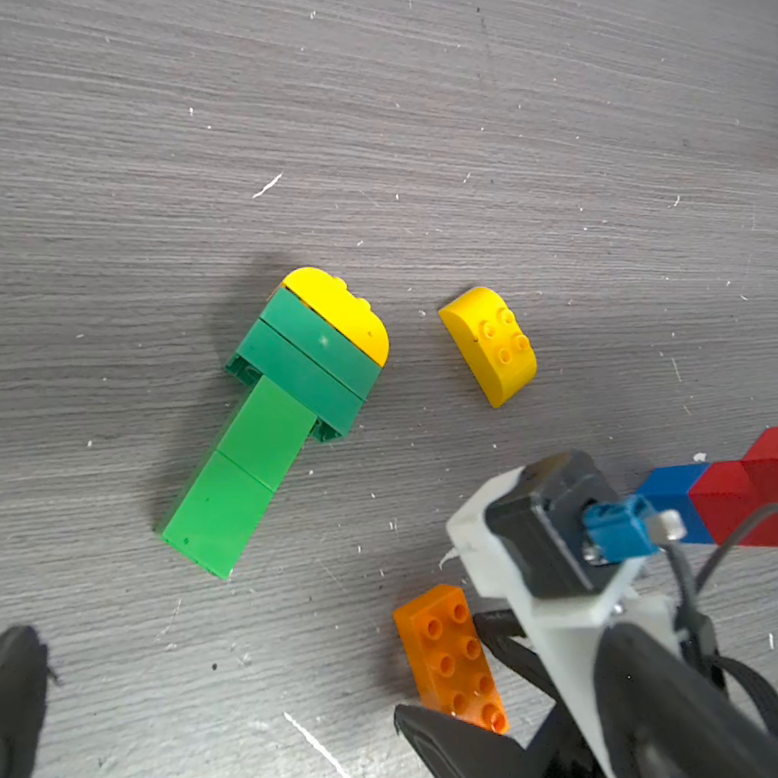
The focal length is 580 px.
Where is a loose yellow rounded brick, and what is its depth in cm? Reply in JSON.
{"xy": [487, 345], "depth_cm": 32.4}
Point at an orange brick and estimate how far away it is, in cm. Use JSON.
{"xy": [447, 657], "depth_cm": 26.5}
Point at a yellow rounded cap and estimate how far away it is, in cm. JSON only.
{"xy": [339, 314], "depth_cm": 28.2}
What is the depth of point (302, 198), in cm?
33.1
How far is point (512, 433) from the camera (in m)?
0.339
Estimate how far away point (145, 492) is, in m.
0.259
